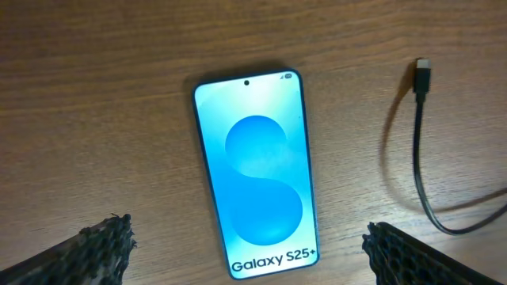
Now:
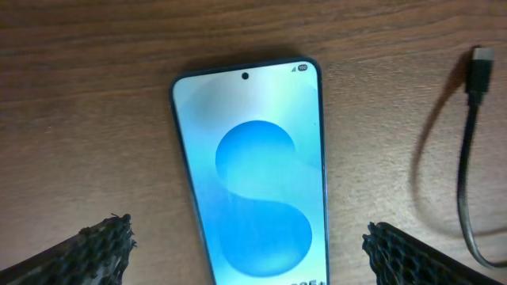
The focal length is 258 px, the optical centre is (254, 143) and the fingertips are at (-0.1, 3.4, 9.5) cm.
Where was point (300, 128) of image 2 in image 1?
[289, 121]
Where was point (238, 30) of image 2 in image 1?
[241, 50]
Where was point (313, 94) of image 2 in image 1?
[297, 95]
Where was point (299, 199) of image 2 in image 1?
[290, 178]
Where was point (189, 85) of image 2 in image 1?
[206, 90]
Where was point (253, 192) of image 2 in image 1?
[255, 172]
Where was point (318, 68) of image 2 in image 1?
[300, 76]
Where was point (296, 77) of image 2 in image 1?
[284, 83]
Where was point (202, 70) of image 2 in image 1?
[215, 79]
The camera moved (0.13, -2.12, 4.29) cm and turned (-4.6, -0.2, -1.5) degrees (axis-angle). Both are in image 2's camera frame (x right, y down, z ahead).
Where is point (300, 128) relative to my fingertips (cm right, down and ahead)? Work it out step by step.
Same point in image 1: (289, 121)
Lens distortion: small
Without the rotation = (289, 121) rotated by (4.6, 0.2, 1.5) degrees = (291, 101)
Shift in y = 101 - 128 = -27 px
Pixels from centre = 101 - 143 = -42 px
Depth = (focal length * move down - pixels from centre * move ahead) / shift = (258 * (-2.12) - (-42) * 4.29) / (-27) = (-546.96 - (-180.18)) / (-27) = -366.78 / (-27) = 13.6 cm
Right of the camera = (x - centre x) * depth / focal length = (300 - 254) * 13.6 / 258 = 2.4 cm
Down from the camera = (y - centre y) * depth / focal length = (128 - 143) * 13.6 / 258 = -0.8 cm
From the fingertips = (right, down, depth) - fingertips = (2.4, -0.8, 13.6) - (-0.1, 3.4, 9.5) = (2.5, -4.2, 4.1) cm
Between the fingers? no
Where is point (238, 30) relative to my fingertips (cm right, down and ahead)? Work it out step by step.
Same point in image 1: (241, 50)
Lens distortion: small
Without the rotation = (241, 50) rotated by (4.6, 0.2, 1.5) degrees = (244, 26)
Shift in x = 244 - 238 = 6 px, too small to triangulate
Depth by eye: about 12.7 cm
Right of the camera = (x - centre x) * depth / focal length = (238 - 254) * 12.7 / 258 = -0.8 cm
Down from the camera = (y - centre y) * depth / focal length = (30 - 143) * 12.7 / 258 = -5.6 cm
From the fingertips = (right, down, depth) - fingertips = (-0.8, -5.6, 12.7) - (-0.1, 3.4, 9.5) = (-0.7, -9.0, 3.2) cm
Between the fingers? no
